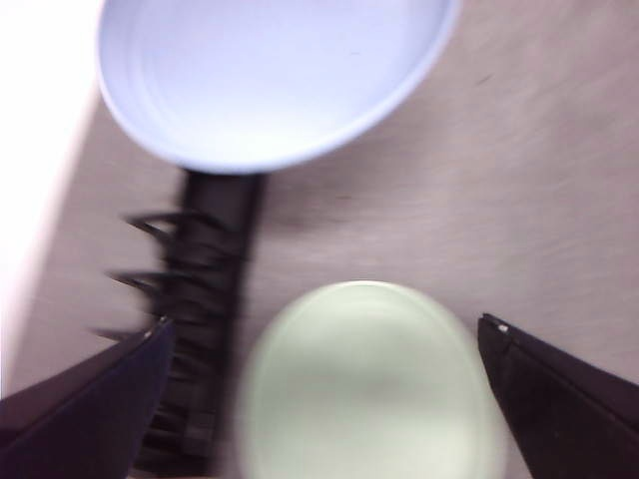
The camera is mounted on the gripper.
<question>distance left right from fingers to the green plate at 369,383? [cm] No need to be exact.</question>
<answer>3 cm to the right</answer>
<question>lateral offset of the plate rack at 201,330 from the gripper fingers? [cm] No need to be exact.</question>
<answer>12 cm to the left</answer>
<question>Along the direction of approach, how far does the plate rack at 201,330 lie ahead of the tips? [cm] No need to be exact.</question>
<answer>approximately 27 cm</answer>
<question>how far ahead along the gripper direction is the green plate at 369,383
[cm] No need to be exact.</question>
<answer>approximately 18 cm</answer>
